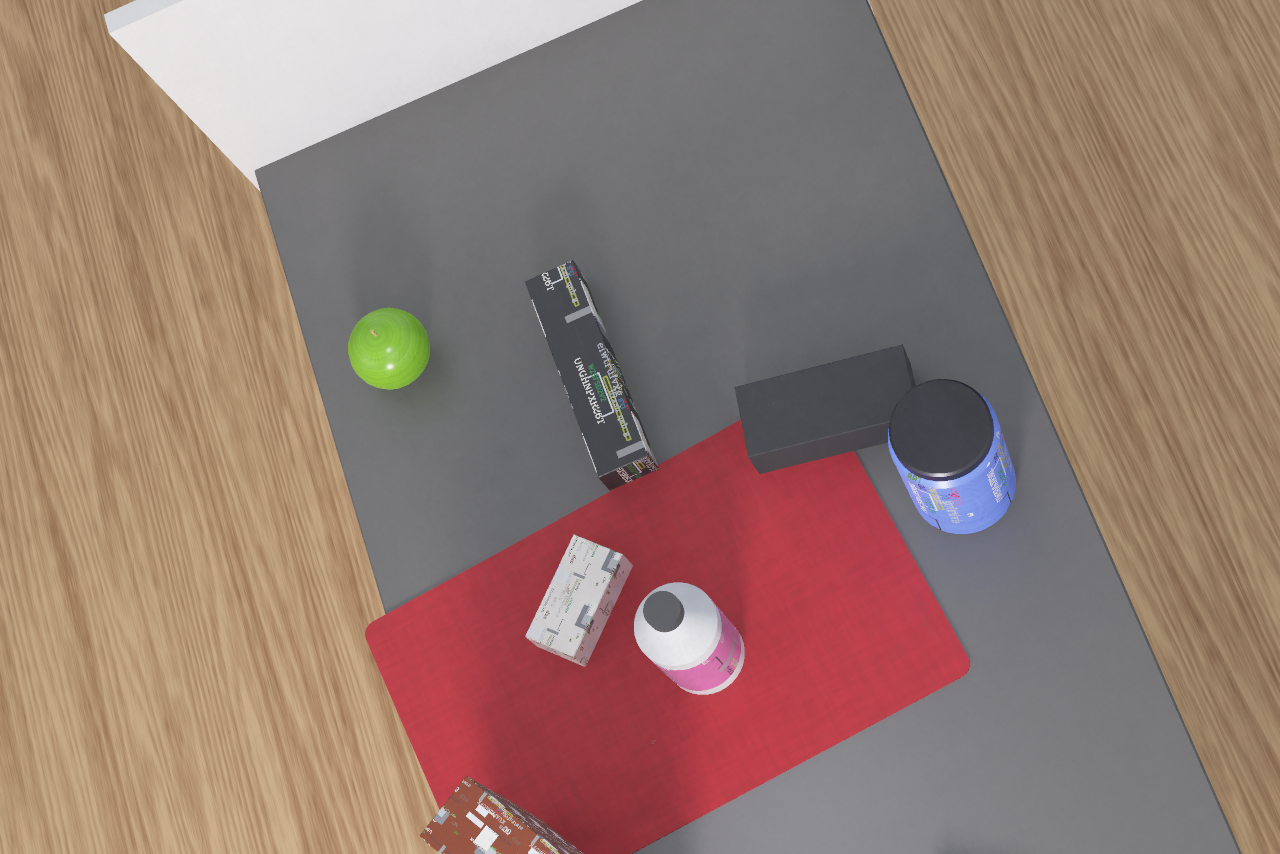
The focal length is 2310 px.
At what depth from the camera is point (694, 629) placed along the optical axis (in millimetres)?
1808

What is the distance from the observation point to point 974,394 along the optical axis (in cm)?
178.3

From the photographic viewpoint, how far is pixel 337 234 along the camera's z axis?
2152 millimetres

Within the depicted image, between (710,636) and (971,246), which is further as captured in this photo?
(971,246)

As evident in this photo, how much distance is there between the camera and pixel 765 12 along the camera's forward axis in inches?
83.23

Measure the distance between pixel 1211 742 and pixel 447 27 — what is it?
1.248 meters

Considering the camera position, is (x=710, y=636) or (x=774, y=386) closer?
(x=710, y=636)

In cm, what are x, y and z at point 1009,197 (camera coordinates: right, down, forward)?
(47.3, -29.4, 295.4)

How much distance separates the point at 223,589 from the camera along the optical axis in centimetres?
305.4

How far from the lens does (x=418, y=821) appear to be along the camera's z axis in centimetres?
288.0

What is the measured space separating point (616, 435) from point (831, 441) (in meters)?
0.186

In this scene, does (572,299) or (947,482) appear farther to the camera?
(572,299)

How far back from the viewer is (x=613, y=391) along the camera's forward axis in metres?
1.983

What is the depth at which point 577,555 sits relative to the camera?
1.944 meters

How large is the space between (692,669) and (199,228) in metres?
1.631

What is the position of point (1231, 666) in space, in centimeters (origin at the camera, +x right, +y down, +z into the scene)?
(68.9, 27.9, 269.0)

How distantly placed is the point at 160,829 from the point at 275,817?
0.158 metres
